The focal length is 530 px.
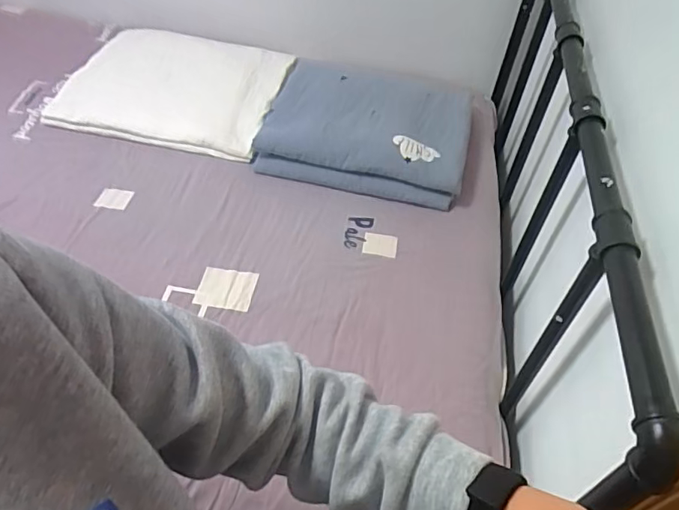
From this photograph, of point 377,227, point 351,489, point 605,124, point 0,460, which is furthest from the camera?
point 377,227

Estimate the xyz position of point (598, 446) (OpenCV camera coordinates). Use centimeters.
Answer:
(44.0, 32.5, 90.2)

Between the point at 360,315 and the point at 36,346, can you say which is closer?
the point at 36,346

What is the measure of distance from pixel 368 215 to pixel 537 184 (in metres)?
0.47

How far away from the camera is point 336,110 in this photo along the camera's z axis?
144.9 centimetres

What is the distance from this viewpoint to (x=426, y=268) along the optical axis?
1.26 meters

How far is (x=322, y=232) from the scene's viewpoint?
1331mm

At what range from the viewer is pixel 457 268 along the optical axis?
49.22 inches

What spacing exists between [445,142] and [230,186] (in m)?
0.59

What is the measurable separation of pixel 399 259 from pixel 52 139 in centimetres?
100.2

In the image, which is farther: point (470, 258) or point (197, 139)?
point (197, 139)

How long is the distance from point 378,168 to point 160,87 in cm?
73.5

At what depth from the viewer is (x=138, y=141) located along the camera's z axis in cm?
146.0

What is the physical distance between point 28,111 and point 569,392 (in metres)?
1.57

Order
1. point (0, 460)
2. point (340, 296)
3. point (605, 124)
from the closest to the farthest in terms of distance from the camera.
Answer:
point (0, 460) < point (605, 124) < point (340, 296)

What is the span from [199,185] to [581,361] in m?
1.00

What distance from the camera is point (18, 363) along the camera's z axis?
0.745 feet

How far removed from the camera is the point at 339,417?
37.9 cm

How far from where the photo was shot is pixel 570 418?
92.8 centimetres

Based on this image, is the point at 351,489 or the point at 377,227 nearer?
the point at 351,489

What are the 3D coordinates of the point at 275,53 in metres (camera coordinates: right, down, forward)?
(-0.207, -0.651, 1.718)

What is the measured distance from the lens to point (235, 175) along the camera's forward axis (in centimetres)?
143.4

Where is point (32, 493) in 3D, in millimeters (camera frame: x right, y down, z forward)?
(-134, 104, 231)
